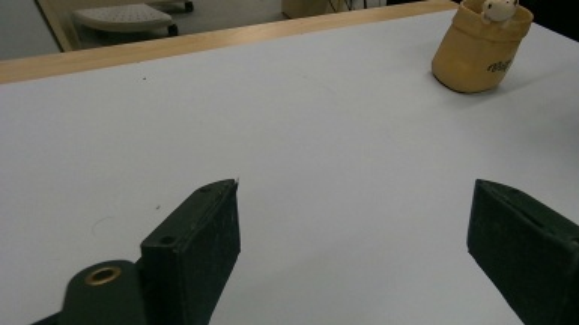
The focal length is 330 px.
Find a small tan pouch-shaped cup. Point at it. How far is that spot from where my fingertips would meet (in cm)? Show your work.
Where the fingertips would meet: at (346, 202), depth ~ 11.4 cm
Small tan pouch-shaped cup: at (472, 60), depth ~ 33.4 cm
Ahead = object depth - fingertip depth = 33.4 - 11.4 = 22.0 cm
Right of the fingertips ~ 14.9 cm
Down from the fingertips ~ -13.1 cm
Straight-line distance = sqrt(ahead**2 + right**2 + down**2) = sqrt(22.0**2 + 14.9**2 + (-13.1)**2) = 29.6 cm
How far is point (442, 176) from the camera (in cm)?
26.7
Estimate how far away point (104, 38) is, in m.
1.577
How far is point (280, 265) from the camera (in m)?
0.200
